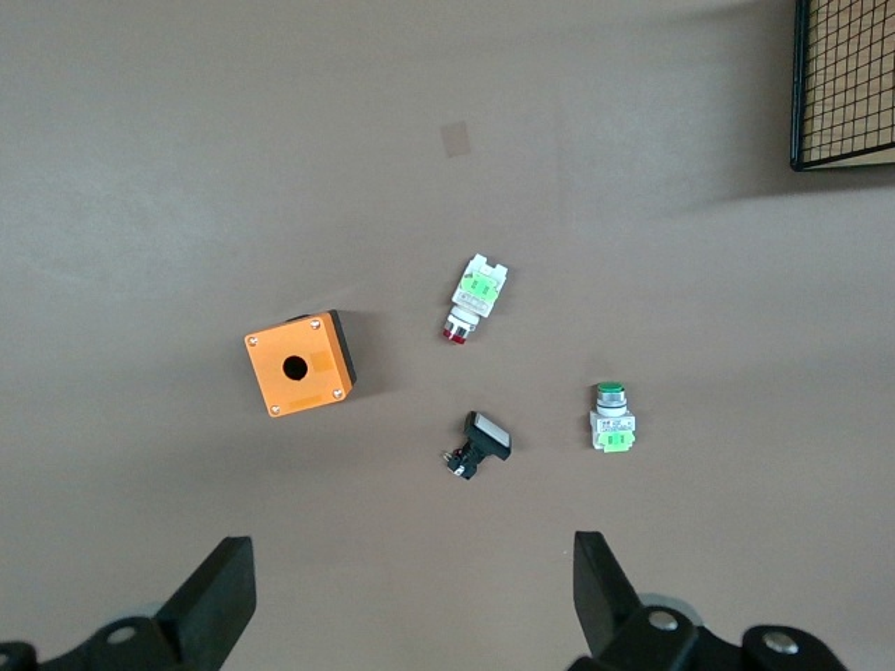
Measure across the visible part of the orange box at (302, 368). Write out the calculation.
Real size ≈ 7.7 cm
Edge pixels: (289, 322), (314, 407)
Size in the image = √((314 - 289)² + (407 - 322)²) = 89 px
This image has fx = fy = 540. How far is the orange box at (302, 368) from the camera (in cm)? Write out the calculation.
Distance from the camera = focal length · real size / size in the image = 540 · 7.7 / 89 = 46.7 cm
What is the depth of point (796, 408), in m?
0.55
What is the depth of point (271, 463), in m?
0.56
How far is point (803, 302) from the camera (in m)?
0.53
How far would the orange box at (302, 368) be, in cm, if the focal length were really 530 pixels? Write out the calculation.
Distance from the camera = focal length · real size / size in the image = 530 · 7.7 / 89 = 45.9 cm
